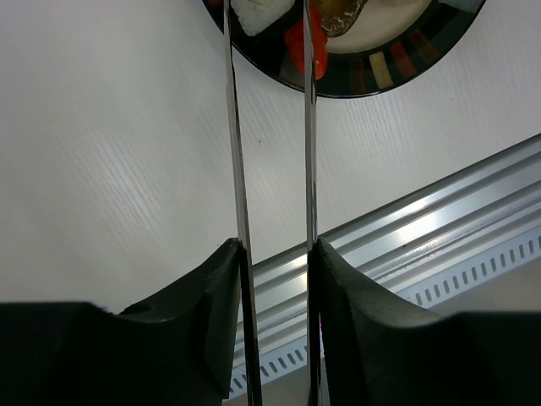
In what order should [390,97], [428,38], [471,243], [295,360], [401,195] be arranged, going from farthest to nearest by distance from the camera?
1. [295,360]
2. [471,243]
3. [401,195]
4. [390,97]
5. [428,38]

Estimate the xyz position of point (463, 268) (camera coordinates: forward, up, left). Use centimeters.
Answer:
(34.8, -6.9, -20.1)

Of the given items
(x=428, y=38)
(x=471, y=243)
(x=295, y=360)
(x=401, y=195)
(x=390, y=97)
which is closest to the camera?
(x=428, y=38)

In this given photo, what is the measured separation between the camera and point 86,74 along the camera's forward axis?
9.66 inches

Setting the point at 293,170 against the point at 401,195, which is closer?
the point at 293,170

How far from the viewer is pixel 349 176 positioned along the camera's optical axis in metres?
0.30

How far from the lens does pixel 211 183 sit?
0.29 metres

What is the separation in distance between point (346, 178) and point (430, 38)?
12.7cm

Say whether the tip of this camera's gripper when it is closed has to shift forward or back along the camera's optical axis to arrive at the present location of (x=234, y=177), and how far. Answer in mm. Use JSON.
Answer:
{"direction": "forward", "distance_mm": 134}

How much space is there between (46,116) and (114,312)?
7.33 inches

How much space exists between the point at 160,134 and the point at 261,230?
122 mm

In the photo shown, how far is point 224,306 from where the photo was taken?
99mm

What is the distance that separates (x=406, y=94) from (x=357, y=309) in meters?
0.26

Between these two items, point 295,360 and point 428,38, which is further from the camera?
point 295,360

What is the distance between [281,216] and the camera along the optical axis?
1.003 ft

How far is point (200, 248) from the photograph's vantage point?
30.7 centimetres

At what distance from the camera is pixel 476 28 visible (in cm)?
26.9

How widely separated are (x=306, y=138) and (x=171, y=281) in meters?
0.18

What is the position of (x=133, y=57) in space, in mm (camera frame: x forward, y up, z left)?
(246, 109, 106)

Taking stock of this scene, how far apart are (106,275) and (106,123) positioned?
13.9 centimetres

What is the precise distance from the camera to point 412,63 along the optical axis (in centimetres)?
25.0

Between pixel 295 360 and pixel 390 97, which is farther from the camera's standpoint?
pixel 295 360

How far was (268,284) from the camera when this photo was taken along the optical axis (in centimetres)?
32.7

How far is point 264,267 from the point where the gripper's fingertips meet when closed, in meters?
0.18

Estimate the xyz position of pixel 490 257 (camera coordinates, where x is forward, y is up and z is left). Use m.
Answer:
(0.347, -0.057, -0.229)

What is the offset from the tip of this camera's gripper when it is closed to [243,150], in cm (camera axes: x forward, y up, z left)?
(13.1, 6.4, 2.7)

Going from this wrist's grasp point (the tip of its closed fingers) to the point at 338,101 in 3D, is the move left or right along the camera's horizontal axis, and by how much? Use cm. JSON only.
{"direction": "right", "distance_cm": 5.2}
